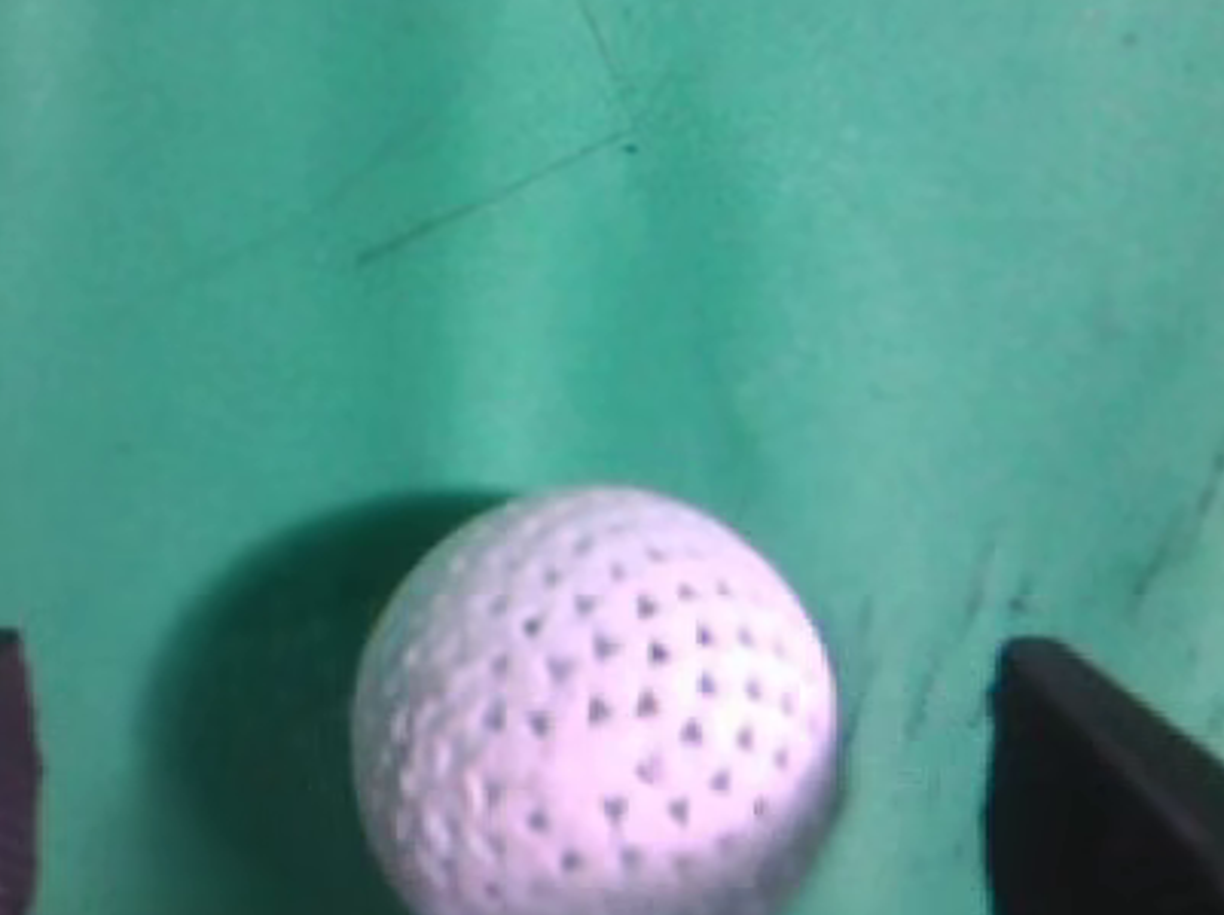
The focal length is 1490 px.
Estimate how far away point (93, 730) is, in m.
0.150
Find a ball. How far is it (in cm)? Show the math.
Pixel: (596, 739)
Edge pixels: (352, 744), (837, 744)
Apparent size = 837 - 352 = 485 px
Actual size ≈ 3.9 cm
Depth = focal length · actual size / apparent size = 1490 · 3.9 / 485 = 12.0 cm
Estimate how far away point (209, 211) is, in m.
0.148
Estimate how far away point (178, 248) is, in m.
0.148
